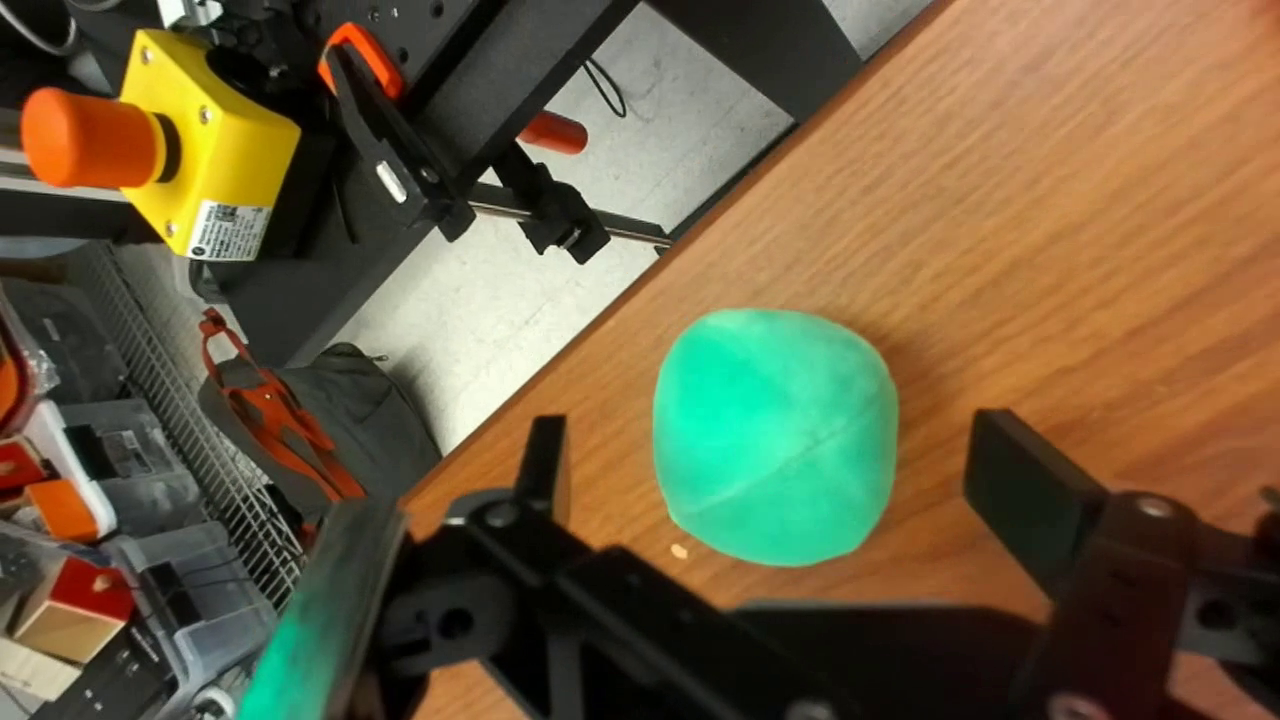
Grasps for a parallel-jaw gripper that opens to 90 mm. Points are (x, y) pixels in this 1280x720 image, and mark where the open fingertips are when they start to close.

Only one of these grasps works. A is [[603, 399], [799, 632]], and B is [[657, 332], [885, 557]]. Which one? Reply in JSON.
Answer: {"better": "B", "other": "slips"}

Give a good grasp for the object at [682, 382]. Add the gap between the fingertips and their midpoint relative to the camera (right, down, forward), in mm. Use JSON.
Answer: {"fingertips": [[643, 415], [941, 445]], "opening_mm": 81, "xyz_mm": [36, 18, 197]}

